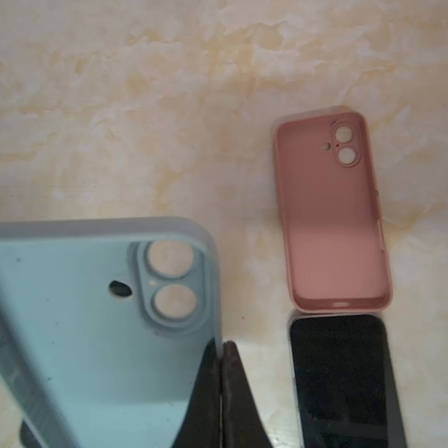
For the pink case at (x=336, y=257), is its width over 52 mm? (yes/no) yes
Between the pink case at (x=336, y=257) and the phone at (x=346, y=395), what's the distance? approximately 9.4 cm
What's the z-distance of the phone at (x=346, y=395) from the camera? approximately 18.3 cm
